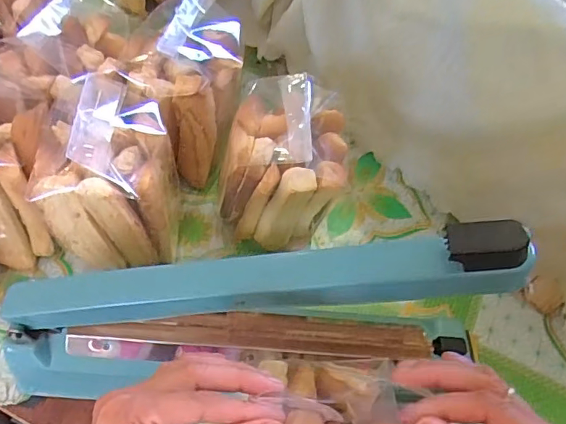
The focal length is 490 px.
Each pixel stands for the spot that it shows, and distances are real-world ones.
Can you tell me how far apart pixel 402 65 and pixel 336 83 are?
0.09 meters

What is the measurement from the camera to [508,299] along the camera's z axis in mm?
544

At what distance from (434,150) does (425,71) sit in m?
0.09

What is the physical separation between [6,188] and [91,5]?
0.702 ft

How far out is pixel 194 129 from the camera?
512mm

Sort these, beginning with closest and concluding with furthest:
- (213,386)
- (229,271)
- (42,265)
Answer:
(213,386), (229,271), (42,265)

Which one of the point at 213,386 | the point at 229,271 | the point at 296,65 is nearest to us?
the point at 213,386

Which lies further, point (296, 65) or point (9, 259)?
point (296, 65)

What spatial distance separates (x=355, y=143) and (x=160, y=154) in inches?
10.48

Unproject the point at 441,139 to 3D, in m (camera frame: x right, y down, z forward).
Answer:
(0.168, -0.077, 0.524)

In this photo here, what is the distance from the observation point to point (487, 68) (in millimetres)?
461

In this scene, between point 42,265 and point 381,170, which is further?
point 381,170

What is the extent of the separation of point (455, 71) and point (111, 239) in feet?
1.22

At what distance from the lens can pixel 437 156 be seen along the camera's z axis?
0.54 m

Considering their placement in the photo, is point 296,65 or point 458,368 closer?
point 458,368

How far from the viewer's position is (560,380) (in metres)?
0.50

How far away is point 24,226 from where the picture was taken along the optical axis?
474mm

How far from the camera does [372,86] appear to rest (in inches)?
22.04

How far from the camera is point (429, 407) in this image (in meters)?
0.26

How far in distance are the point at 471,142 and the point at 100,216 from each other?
366 mm

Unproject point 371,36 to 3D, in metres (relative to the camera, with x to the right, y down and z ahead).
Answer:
(0.096, -0.190, 0.530)

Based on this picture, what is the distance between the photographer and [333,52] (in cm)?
56.1

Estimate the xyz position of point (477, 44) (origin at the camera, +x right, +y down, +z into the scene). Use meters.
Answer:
(0.182, -0.157, 0.462)
